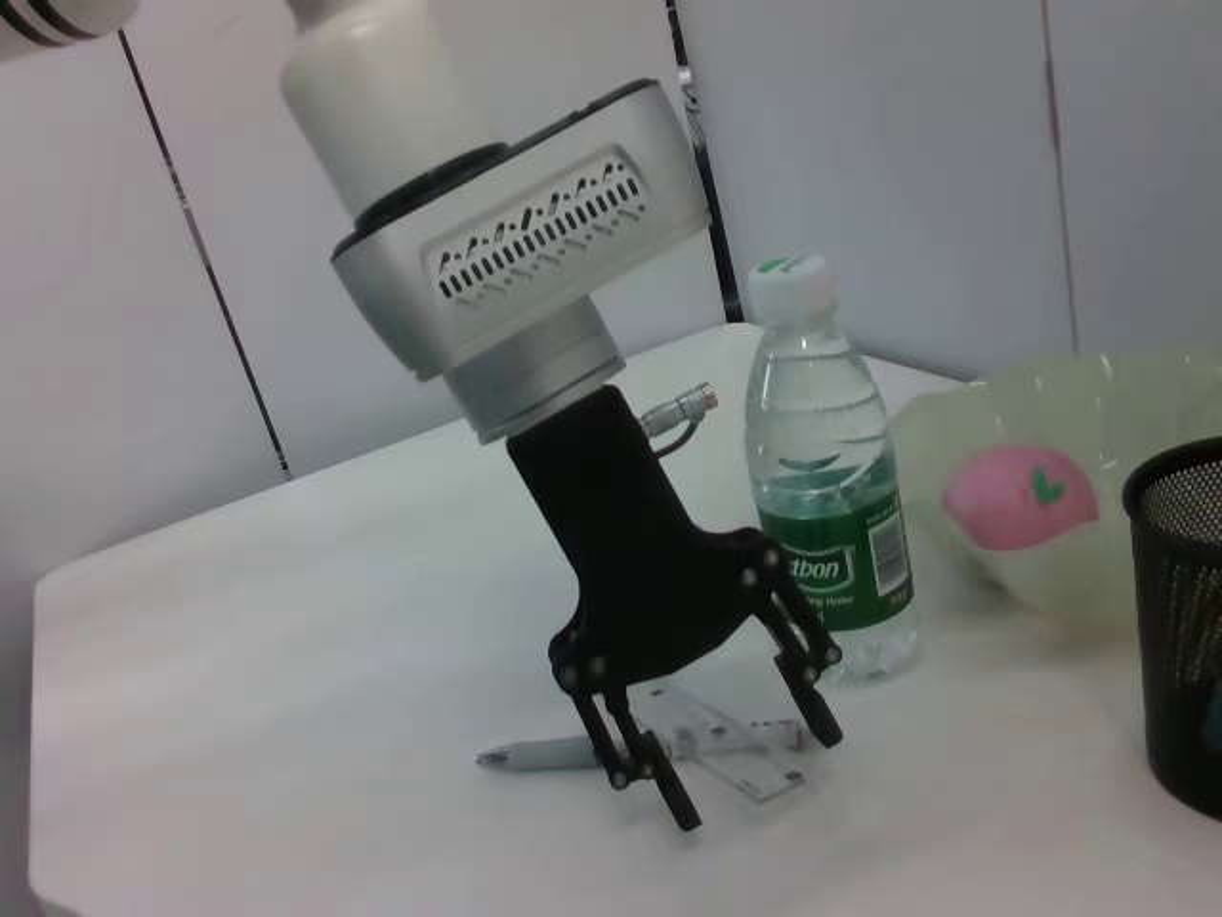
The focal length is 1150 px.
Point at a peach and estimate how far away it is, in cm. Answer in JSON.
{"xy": [1022, 501], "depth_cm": 50.8}
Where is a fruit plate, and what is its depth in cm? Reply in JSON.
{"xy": [1146, 409], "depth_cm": 60.2}
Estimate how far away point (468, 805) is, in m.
0.479
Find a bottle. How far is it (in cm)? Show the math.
Pixel: (825, 488)
Edge pixels: (787, 259), (858, 683)
Span in pixels = √((858 − 787)² + (683 − 259)²) = 430 px
Physical span ≈ 18.2 cm
Distance = focal length × physical span / span in pixels = 1150 × 18.2 / 430 = 48.7 cm
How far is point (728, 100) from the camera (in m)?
0.938
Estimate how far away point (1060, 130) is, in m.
0.636
